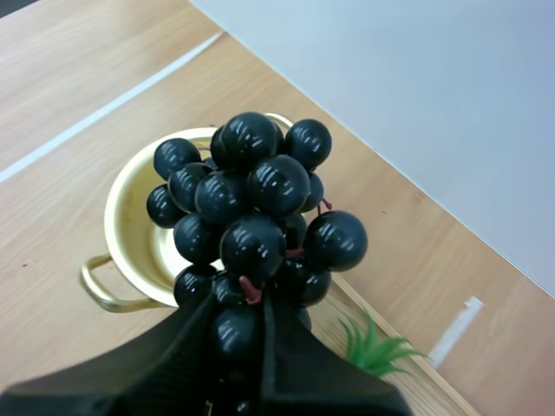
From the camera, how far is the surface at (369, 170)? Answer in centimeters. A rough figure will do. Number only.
39
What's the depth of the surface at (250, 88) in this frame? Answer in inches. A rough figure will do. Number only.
17
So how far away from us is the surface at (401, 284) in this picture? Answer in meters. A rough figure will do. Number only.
0.34
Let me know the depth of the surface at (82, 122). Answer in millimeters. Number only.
397
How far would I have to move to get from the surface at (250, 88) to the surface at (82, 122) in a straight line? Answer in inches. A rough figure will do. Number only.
8
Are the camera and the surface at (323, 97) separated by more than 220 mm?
Yes.
